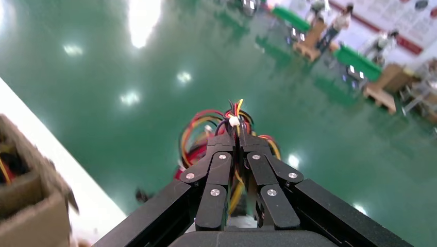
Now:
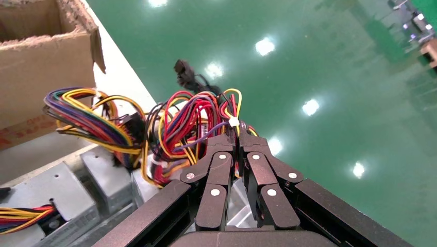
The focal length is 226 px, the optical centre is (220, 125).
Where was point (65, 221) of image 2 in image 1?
out of view
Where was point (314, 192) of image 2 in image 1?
on the gripper
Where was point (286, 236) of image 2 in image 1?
on the gripper
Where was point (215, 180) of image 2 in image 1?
on the gripper
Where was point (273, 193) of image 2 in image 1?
on the gripper
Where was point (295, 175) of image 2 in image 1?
on the gripper
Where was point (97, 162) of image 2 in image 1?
out of view
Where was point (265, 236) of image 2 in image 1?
on the gripper
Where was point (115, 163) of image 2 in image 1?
out of view
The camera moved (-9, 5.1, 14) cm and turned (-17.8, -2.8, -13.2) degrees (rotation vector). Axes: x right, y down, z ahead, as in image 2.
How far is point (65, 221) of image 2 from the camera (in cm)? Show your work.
In image 1: out of view, so can't triangulate
Estimated depth ~ 24.5 cm
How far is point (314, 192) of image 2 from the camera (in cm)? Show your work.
In image 1: it moves with the camera, so can't triangulate
Estimated depth ~ 9.1 cm
